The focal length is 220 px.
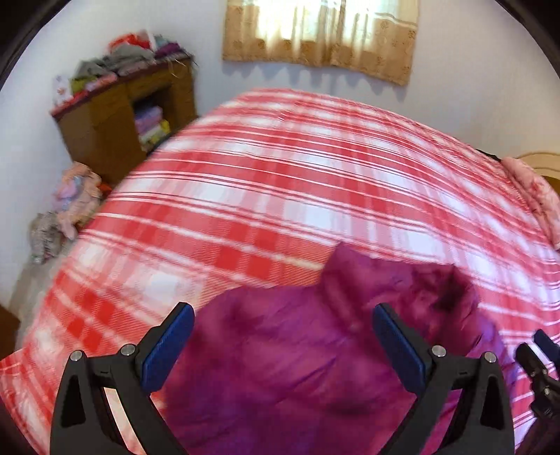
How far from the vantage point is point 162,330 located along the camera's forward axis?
7.9 cm

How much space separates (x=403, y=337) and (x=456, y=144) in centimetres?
103.7

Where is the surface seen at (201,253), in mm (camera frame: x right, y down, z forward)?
(-97, 16, 240)

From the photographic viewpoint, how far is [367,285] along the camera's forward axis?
0.17 meters

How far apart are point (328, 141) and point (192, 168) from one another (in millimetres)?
296

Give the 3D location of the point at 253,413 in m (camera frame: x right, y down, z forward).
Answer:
(-0.023, 0.130, 0.124)

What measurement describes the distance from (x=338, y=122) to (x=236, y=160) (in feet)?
1.17

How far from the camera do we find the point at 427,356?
60 mm

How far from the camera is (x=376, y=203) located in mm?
323

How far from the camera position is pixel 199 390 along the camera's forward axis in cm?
12.9

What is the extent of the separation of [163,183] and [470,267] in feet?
1.72

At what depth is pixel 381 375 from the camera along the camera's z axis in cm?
14.2

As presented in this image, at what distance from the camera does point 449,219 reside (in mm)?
321

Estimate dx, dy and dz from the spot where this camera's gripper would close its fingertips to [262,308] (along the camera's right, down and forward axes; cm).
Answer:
(-1.9, 2.3, 4.7)

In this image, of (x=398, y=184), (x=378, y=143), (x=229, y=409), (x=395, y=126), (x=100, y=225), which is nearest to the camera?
(x=229, y=409)

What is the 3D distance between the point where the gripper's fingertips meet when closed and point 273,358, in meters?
0.06

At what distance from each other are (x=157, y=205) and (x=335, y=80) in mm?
1516

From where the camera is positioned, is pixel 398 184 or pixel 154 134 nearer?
pixel 398 184

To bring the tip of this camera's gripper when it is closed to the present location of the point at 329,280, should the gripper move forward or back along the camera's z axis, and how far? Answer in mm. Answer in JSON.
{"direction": "forward", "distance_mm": 57}

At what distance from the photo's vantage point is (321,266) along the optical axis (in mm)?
243

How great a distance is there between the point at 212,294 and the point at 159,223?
136 millimetres

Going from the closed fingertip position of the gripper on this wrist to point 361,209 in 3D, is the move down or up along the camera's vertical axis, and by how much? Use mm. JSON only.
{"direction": "up", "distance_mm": 79}

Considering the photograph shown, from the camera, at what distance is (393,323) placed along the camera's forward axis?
0.09 metres

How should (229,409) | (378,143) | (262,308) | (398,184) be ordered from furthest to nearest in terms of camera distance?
1. (378,143)
2. (398,184)
3. (262,308)
4. (229,409)

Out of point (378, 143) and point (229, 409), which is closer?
point (229, 409)

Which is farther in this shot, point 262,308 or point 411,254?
point 411,254

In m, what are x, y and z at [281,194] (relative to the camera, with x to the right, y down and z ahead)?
(-0.005, -0.067, 0.316)
